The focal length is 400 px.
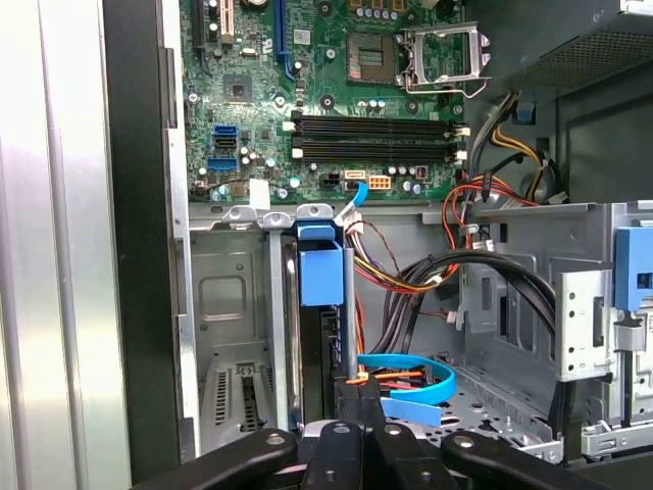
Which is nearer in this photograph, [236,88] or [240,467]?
[240,467]

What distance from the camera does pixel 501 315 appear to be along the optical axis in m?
0.396

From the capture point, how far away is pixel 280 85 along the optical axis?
33.2cm

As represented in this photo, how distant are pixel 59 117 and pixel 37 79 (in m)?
0.032

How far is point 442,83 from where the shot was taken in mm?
352

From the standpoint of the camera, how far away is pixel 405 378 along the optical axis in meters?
0.217

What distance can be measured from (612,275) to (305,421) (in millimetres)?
193

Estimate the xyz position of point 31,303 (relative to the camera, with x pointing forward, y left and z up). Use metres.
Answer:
(0.313, 0.232, -0.042)

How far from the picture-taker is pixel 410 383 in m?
0.215

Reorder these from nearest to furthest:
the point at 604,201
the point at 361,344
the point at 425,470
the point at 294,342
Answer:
the point at 425,470 → the point at 294,342 → the point at 361,344 → the point at 604,201

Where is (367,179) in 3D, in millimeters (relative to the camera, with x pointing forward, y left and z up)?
(346, -36, 61)

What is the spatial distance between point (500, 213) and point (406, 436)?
0.250 m

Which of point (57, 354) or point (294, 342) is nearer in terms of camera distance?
point (294, 342)

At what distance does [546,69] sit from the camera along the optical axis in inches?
12.34

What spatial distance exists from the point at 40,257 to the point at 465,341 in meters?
0.375

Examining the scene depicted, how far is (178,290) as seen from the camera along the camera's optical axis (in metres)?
0.172

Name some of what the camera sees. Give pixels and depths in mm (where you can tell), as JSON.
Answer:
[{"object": "disk", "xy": [321, 307], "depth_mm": 203}, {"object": "motherboard", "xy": [327, 92], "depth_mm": 341}, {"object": "light-blue ribbon cable", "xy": [442, 389]}]

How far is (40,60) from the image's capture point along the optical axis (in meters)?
0.307
